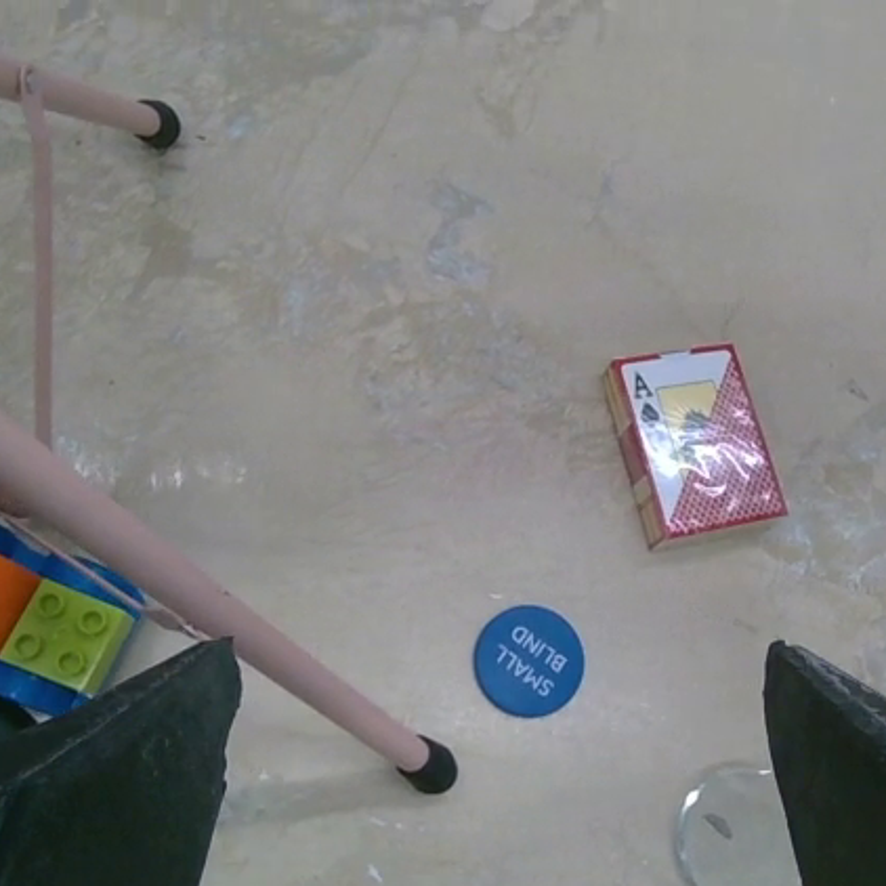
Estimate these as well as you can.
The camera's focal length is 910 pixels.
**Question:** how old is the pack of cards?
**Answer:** i can't tell how old the pack is from a photo.

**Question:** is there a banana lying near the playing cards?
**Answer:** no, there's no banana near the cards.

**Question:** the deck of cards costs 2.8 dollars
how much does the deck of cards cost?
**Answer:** 2.8 dollars

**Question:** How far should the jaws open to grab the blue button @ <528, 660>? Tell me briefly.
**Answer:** Width-wise, the blue button @ <528, 660> comes in at 0.049 m.

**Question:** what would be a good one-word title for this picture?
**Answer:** clutter

